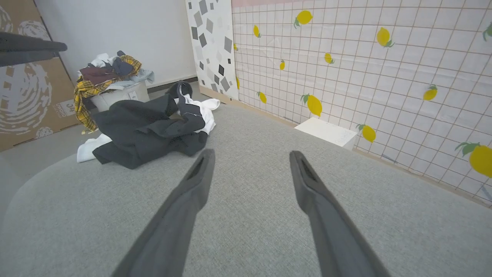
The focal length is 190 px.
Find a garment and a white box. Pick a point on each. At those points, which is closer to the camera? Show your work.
Garment: at (147, 135), depth ≈ 31.8 cm
White box: at (133, 92), depth ≈ 129.1 cm
Comparison: 31.8 < 129.1
Answer: garment
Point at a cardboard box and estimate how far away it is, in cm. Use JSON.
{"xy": [36, 87], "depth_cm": 115.0}
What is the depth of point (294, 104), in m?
0.996
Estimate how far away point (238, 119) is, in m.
0.469
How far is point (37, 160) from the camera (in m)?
1.026
